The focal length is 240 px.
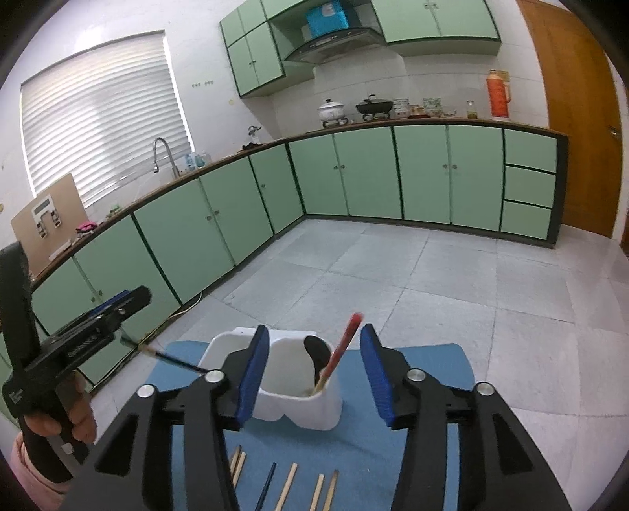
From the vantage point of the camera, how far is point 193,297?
58.52 inches

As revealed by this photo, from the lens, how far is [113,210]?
47.50 inches

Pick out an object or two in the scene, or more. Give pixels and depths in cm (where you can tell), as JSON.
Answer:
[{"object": "red-topped chopstick", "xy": [341, 352]}, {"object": "black chopstick", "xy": [173, 359], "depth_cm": 20.8}, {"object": "blue mat", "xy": [428, 361], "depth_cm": 31.3}, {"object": "white utensil holder", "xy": [299, 408], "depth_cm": 21.1}]

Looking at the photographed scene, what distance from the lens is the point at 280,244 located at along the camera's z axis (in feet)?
6.394

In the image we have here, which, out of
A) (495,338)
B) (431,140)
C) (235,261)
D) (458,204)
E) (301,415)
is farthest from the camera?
(235,261)

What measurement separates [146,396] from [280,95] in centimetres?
289.8

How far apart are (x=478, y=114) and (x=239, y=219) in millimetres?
2045

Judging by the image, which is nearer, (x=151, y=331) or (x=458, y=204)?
(x=151, y=331)

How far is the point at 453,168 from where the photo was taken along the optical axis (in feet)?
4.120

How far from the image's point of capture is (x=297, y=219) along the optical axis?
7.186ft

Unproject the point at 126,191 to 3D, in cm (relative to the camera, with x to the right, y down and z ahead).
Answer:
(-143.1, -57.8, 135.4)

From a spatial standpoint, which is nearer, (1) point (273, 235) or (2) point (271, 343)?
(2) point (271, 343)

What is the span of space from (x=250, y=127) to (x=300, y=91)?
0.661m

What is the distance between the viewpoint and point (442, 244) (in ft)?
4.654

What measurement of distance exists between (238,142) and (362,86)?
1.305 m

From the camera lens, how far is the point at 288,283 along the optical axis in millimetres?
1467

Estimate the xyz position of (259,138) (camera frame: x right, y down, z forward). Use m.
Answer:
(-0.585, -1.380, 2.266)

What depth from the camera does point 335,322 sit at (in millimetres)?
1115
